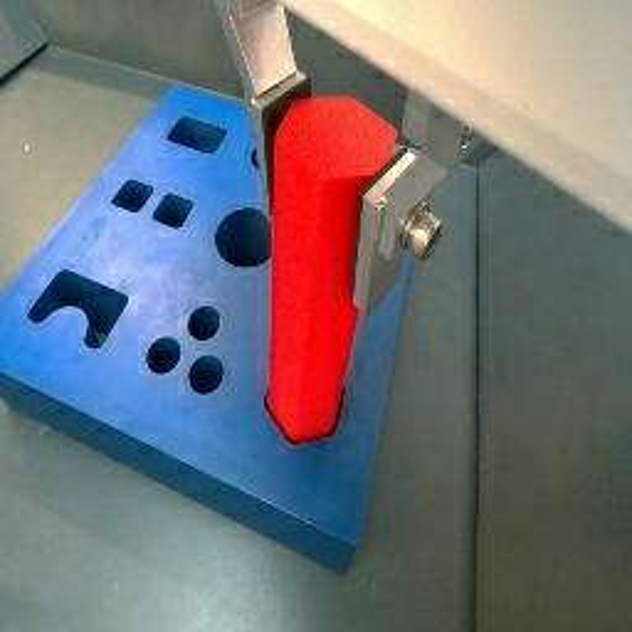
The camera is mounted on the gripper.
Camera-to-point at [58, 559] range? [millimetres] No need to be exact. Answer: 209
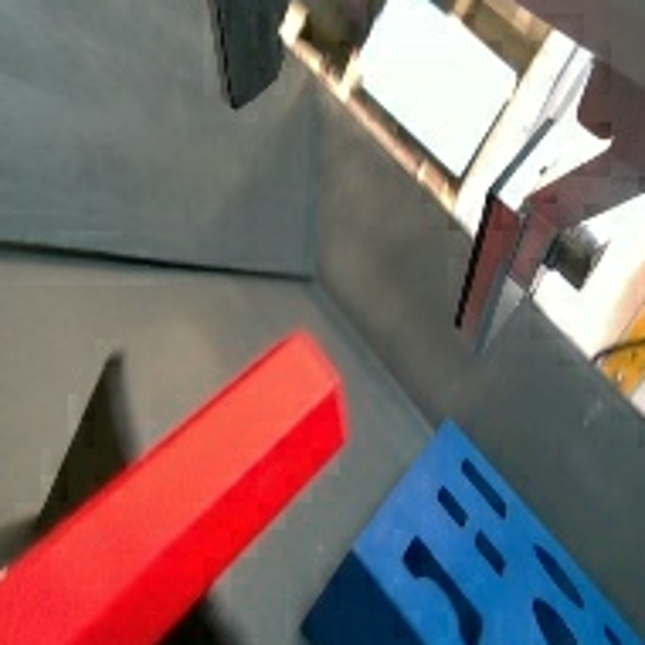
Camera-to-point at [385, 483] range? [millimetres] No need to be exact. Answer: 440
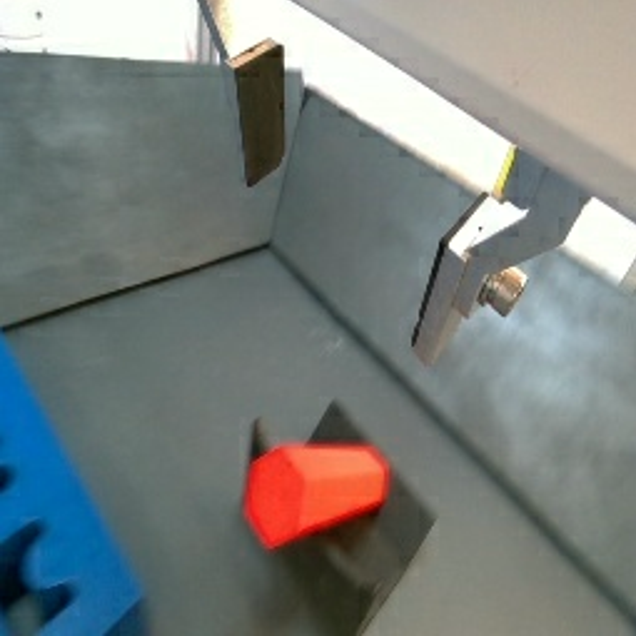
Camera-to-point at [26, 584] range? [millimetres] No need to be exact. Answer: 245
